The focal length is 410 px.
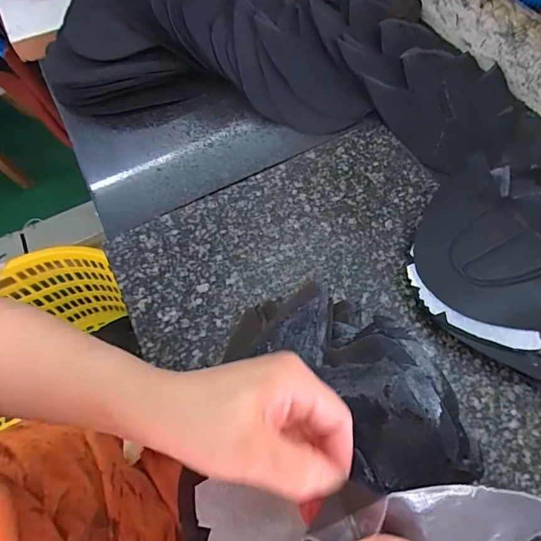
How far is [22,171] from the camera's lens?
1.36 m

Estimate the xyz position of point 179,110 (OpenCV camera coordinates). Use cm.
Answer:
(-11.5, -20.6, 50.5)

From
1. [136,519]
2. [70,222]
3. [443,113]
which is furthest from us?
[70,222]

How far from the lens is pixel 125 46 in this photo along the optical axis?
47.5 cm

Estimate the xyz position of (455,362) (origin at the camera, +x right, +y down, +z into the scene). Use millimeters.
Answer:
(164, 77, 365)

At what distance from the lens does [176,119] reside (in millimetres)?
497

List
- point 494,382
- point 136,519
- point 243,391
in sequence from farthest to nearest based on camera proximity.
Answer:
point 136,519 > point 494,382 > point 243,391

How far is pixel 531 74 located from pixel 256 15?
35.4 cm

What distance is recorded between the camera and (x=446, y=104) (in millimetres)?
464

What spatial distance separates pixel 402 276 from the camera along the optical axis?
399 millimetres

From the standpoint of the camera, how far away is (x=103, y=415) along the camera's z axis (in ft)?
0.85

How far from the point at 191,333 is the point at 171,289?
49mm

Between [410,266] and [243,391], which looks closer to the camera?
[243,391]

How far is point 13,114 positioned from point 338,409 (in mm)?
1552

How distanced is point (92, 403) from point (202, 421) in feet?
0.24

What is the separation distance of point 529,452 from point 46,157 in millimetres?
1438

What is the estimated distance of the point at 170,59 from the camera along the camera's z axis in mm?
479

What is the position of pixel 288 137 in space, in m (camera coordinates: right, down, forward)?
(0.023, -0.163, 0.476)

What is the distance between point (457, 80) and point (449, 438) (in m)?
0.42

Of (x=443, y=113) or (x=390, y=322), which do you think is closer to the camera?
(x=390, y=322)

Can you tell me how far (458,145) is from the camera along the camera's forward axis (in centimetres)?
44.4

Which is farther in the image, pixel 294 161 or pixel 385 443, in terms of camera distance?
pixel 294 161

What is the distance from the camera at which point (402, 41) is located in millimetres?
475
